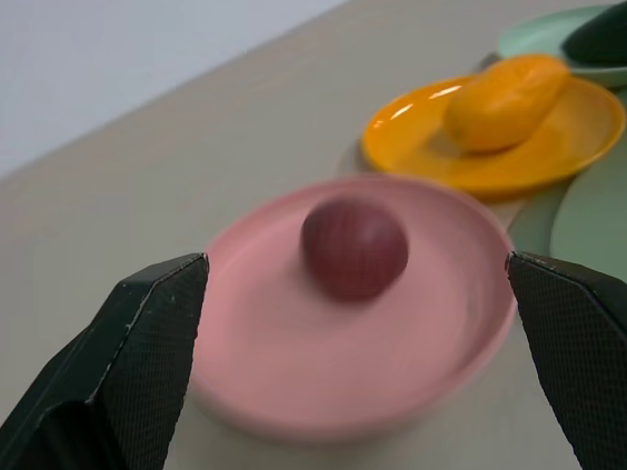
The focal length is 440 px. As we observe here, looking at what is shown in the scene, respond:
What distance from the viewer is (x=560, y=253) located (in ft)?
0.780

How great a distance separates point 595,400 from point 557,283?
21 mm

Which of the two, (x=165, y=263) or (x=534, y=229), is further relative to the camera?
(x=534, y=229)

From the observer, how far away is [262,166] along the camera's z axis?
41.2 cm

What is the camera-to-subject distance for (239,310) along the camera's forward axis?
0.876ft

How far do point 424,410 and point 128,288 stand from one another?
15.9cm

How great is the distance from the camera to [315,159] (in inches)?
15.64

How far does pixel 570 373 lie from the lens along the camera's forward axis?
3.04 inches

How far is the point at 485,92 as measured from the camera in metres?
0.313

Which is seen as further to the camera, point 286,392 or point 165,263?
point 286,392

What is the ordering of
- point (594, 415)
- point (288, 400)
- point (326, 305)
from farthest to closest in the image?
point (326, 305)
point (288, 400)
point (594, 415)

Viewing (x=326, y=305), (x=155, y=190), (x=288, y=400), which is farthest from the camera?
(x=155, y=190)

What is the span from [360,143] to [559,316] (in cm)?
33.2

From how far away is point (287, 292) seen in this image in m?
0.269

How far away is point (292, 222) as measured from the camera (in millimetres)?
317

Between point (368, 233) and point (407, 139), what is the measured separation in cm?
17.3

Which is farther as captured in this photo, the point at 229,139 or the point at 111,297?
the point at 229,139

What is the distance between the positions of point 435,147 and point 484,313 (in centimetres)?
17.8

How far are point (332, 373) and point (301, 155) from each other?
0.242 m

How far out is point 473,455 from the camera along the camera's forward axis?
0.177m

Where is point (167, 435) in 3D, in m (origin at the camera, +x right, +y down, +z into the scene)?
(-0.026, 0.035, 0.077)

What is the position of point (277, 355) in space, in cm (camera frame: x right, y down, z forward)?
(-1.9, 6.4, 23.5)

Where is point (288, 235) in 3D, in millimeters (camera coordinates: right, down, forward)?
(-17, 0, 309)
